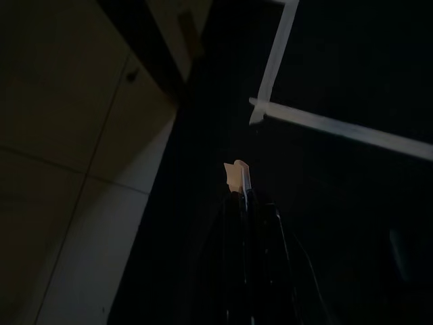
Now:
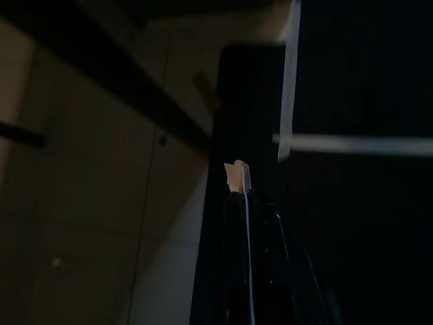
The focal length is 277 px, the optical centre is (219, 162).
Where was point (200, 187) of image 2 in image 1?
[163, 135]
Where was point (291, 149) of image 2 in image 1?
[265, 114]
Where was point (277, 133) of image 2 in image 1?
[255, 96]
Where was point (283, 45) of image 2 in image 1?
[282, 4]
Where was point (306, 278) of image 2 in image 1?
on the gripper
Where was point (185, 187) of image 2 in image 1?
[146, 132]
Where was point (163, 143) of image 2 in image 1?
[131, 80]
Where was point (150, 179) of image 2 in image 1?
[109, 115]
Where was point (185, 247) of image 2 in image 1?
[133, 194]
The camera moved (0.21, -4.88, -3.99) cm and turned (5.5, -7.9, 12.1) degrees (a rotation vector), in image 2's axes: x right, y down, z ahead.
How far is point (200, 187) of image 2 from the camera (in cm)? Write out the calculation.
In image 1: (163, 135)
Lens distortion: small
Corrected for the turn = (163, 135) rotated by (-5.5, 7.9, -12.1) degrees = (200, 170)
Disparity in y = 170 − 187 = -17 px
Pixels from centre = 170 − 162 = 8 px
Depth = (focal length × move down − pixels from centre × move ahead) / disparity = (277 × (-4.88) − 8 × (-3.99)) / (-17) = (-1351.76 − (-31.92)) / (-17) = -1319.84 / (-17) = 77.6 cm
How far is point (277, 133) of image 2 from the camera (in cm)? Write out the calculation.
In image 1: (255, 96)
Lens distortion: small
Corrected for the turn = (255, 96) rotated by (-5.5, 7.9, -12.1) degrees = (281, 112)
Disparity in y = 112 − 133 = -21 px
Pixels from centre = 112 − 162 = -50 px
Depth = (focal length × move down − pixels from centre × move ahead) / disparity = (277 × (-4.88) − (-50) × (-3.99)) / (-21) = (-1351.76 − 199.5) / (-21) = -1551.26 / (-21) = 73.9 cm
